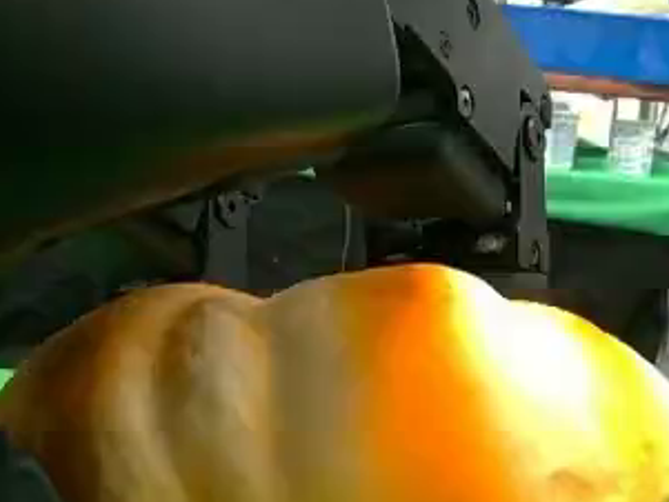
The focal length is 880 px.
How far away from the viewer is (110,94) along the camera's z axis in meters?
0.068

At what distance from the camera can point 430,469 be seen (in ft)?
0.286

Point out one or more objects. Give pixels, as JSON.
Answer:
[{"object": "bread", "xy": [363, 438]}]

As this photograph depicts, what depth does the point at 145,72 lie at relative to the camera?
0.228 ft

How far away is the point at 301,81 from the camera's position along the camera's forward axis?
7.9 centimetres

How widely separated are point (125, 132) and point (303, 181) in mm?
817

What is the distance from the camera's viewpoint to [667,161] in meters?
0.998

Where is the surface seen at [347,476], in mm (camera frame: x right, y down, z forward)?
(1, 23, 88)

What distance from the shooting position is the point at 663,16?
0.980 meters

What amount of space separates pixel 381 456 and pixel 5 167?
4.5 cm

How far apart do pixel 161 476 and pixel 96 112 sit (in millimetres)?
41

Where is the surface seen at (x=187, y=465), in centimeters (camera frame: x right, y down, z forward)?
(-1.5, 2.2, 9.1)

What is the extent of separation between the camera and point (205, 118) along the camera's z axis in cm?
7.3

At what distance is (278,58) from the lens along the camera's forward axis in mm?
77
